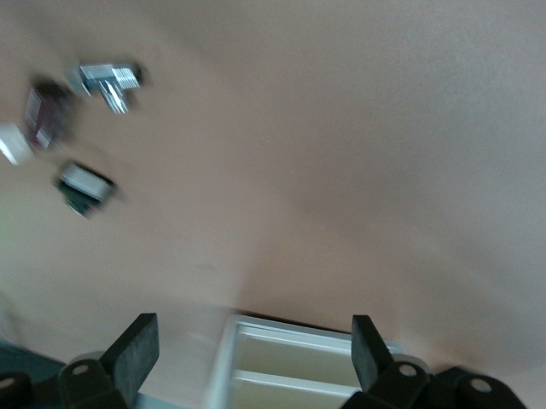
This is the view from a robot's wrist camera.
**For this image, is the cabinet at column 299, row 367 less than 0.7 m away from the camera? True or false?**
true

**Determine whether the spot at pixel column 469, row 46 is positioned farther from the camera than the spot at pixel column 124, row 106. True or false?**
false

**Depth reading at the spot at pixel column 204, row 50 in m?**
Somewhere near 0.269 m.

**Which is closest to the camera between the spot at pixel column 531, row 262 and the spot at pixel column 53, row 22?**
That would be the spot at pixel column 53, row 22.

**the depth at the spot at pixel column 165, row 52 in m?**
Maybe 0.271 m.

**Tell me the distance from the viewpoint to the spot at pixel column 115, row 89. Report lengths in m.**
Maybe 0.280 m.

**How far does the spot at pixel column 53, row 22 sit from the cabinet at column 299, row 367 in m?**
Best guess: 0.505 m.

